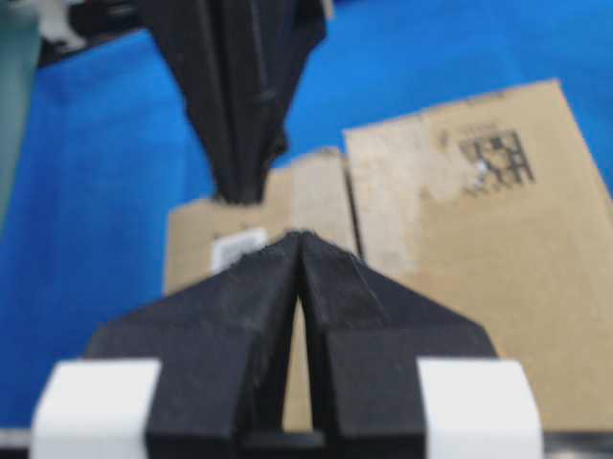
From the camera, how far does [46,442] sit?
6.0 centimetres

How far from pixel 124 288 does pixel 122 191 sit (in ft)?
0.34

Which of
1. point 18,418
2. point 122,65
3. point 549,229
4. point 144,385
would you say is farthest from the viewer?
point 122,65

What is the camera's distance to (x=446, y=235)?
23.9 cm

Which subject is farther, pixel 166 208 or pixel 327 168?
pixel 166 208

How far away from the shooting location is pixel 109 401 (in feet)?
0.20

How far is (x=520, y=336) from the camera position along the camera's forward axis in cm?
21.2

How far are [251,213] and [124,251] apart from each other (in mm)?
219

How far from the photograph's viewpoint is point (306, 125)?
48.2 cm

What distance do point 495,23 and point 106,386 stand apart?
18.45 inches

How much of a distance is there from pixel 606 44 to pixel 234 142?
36.6cm

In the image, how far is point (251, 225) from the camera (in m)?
0.29

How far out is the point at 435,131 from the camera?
0.879 feet

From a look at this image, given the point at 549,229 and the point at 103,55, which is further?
the point at 103,55

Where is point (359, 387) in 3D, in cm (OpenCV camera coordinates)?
(0.7, 1.7, 6.4)

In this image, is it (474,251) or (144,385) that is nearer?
(144,385)

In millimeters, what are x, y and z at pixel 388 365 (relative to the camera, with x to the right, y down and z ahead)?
(10, 15, 67)

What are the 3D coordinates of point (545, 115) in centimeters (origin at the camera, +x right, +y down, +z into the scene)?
(10.7, -4.7, 26.1)

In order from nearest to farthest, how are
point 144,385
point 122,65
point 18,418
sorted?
point 144,385, point 18,418, point 122,65

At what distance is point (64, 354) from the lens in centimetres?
44.7

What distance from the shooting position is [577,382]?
20.0 centimetres

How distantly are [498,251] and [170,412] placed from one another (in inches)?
7.54

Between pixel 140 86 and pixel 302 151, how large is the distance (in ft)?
0.74
